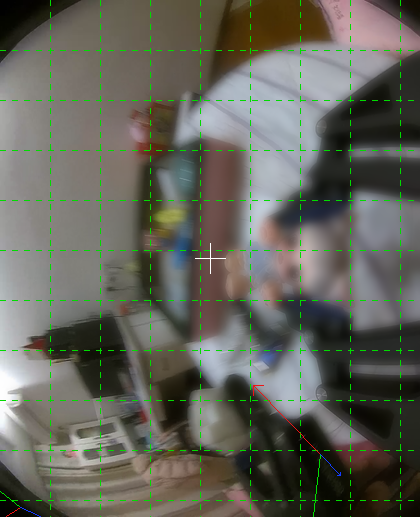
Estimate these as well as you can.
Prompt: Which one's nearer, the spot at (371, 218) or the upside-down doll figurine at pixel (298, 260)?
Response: The upside-down doll figurine at pixel (298, 260), by the look of it.

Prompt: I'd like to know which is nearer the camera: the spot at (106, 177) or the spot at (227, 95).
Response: The spot at (227, 95).

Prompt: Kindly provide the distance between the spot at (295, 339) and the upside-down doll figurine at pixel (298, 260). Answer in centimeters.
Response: Close to 13.6 centimetres.

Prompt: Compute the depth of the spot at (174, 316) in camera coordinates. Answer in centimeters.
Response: The depth is 32.8 centimetres.

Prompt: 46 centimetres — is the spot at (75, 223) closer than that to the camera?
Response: No.

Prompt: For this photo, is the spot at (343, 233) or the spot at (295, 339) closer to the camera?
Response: The spot at (343, 233) is closer to the camera.

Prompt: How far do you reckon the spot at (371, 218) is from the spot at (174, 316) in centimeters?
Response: Estimated: 31.5 centimetres.

